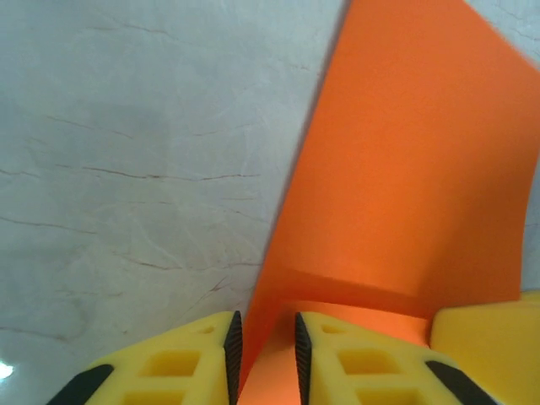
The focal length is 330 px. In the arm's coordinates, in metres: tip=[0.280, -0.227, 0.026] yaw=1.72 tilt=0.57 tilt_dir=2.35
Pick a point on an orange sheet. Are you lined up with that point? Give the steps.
Orange sheet: at (402, 219)
Going straight down, the gripper lands at: (254, 316)
Offset right in the picture ≈ 0.059 m
Offset up in the picture ≈ 0.024 m
Picture right, in the arm's axes = (cos(yaw), sin(yaw)) = (cos(1.72), sin(1.72)) = (-0.149, 0.989)
Picture up, in the arm's axes = (-sin(yaw), cos(yaw)) = (-0.989, -0.149)
Move = offset right × picture right + offset up × picture up = 0.059 × (-0.149, 0.989) + 0.024 × (-0.989, -0.149) = (-0.033, 0.055) m
Goal = tip + move = (0.280, -0.227) + (-0.033, 0.055) = (0.247, -0.172) m
Distance to move = √((-0.033)² + 0.055²) = 0.064 m
Lined up (within 0.02 m)? 0.064 ≥ 0.02, so no
